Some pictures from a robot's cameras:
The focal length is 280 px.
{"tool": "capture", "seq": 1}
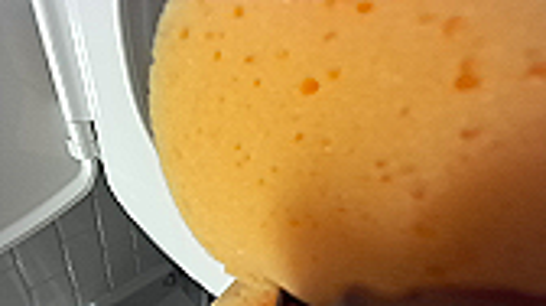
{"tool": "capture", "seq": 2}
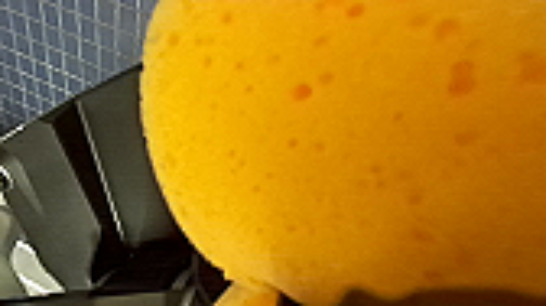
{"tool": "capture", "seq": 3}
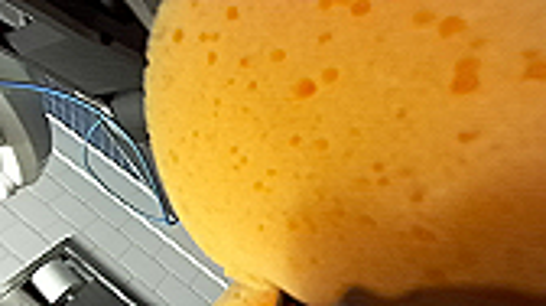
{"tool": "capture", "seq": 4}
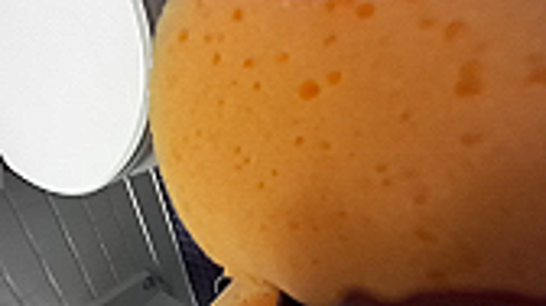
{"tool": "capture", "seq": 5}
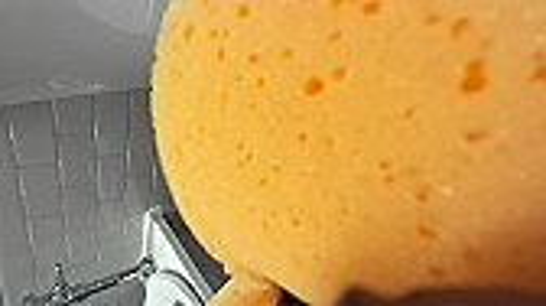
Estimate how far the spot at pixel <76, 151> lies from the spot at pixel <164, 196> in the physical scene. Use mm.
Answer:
Just about 321 millimeters.
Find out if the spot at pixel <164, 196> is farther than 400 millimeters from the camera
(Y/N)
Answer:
Y.
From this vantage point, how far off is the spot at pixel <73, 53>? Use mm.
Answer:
It's roughly 498 millimeters from the lens.
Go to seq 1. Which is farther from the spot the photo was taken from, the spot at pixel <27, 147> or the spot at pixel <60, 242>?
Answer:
I think the spot at pixel <60, 242>.
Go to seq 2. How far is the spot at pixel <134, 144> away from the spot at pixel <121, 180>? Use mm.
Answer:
About 69 millimeters, straight-line.
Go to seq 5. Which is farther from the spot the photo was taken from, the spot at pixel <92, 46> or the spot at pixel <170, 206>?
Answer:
The spot at pixel <170, 206> lies farther out.
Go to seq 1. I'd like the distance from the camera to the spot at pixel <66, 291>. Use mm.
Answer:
673 millimeters from the camera.
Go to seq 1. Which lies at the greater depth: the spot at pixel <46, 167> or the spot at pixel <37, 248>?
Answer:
The more distant is the spot at pixel <37, 248>.
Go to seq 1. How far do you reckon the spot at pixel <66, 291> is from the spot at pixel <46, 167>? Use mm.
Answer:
About 560 millimeters apart.
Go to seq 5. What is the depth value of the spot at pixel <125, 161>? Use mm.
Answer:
801 millimeters or so.
